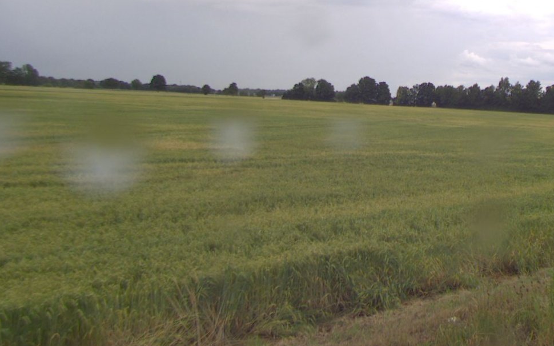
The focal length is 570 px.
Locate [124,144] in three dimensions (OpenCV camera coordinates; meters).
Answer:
(-6.59, -1.27, 26.54)

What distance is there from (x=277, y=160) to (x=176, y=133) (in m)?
13.7

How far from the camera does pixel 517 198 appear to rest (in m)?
13.2

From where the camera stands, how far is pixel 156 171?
17586 millimetres

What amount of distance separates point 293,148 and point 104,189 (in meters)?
14.6

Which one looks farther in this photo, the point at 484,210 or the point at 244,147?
the point at 244,147

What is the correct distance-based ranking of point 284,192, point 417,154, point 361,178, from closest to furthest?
point 284,192, point 361,178, point 417,154

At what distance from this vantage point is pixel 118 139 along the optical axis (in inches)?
1136

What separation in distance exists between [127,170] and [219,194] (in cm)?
550

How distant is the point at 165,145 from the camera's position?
25.7 meters

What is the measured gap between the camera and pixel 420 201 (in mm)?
13087

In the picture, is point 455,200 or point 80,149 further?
point 80,149

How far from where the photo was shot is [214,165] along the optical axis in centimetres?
1973

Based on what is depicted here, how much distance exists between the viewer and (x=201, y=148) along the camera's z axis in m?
24.4

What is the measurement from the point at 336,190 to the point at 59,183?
6925mm

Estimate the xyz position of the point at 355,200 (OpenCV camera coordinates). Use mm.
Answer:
(1901, 629, 13632)

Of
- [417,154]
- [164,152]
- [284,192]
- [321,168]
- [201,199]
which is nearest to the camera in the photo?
[201,199]

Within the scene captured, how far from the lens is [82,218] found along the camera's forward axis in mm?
10580

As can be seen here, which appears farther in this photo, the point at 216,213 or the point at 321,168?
the point at 321,168

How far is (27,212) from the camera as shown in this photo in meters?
11.1

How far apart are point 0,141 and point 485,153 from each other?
74.4 ft

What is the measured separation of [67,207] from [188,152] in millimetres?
11055

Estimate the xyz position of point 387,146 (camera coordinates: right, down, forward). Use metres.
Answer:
(6.22, -1.40, 31.42)
